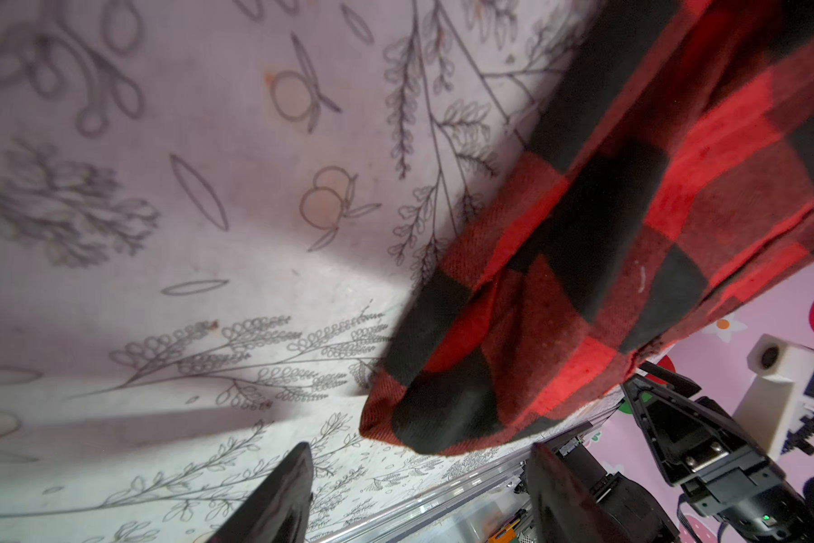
Query: Would the hand remain short of the cloth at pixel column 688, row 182 following a 6 cm forward move along its axis? Format: JSON
Result: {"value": false}
Query: Where is the cloth left-right relative to the gripper fingers, and how far? Answer in centimetres. Format: JSON Positive means right.
Result: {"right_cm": 8.1}
Query: wrist camera vertical offset from the gripper's centerline to the cloth
Answer in centimetres. Format: JSON Use signs: + is down.
Result: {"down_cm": -7.2}
